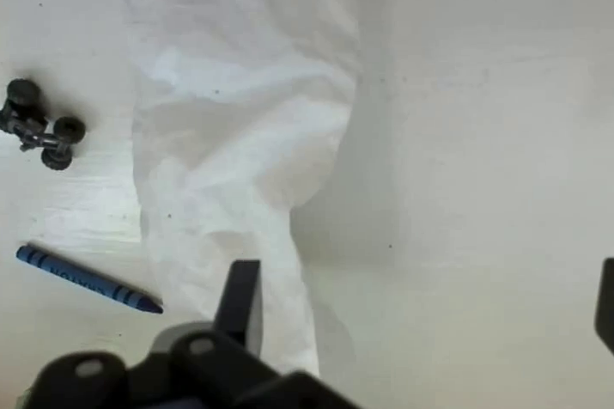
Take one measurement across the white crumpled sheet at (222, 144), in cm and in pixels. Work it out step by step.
Physical size ≈ 8.2 cm
Endpoints: (133, 157), (347, 128)
Apparent size = √((347 - 133)² + (157 - 128)²) = 216 px
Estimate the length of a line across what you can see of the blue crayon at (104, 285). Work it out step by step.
Physical size ≈ 8.6 cm
Endpoints: (18, 251), (162, 309)
Apparent size = √((162 - 18)² + (309 - 251)²) = 155 px
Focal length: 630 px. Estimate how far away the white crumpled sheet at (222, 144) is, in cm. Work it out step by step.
Depth = focal length × physical size / apparent size = 630 × 8.2 / 216 = 23.9 cm
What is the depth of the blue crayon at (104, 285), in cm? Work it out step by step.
Depth = focal length × physical size / apparent size = 630 × 8.6 / 155 = 35.0 cm
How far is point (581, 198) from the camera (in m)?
0.23
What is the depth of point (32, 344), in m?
0.40
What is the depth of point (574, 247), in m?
0.24
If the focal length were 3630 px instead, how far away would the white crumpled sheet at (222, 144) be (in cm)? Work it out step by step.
Depth = focal length × physical size / apparent size = 3630 × 8.2 / 216 = 137.8 cm
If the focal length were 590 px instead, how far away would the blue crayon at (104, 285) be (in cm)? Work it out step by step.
Depth = focal length × physical size / apparent size = 590 × 8.6 / 155 = 32.7 cm
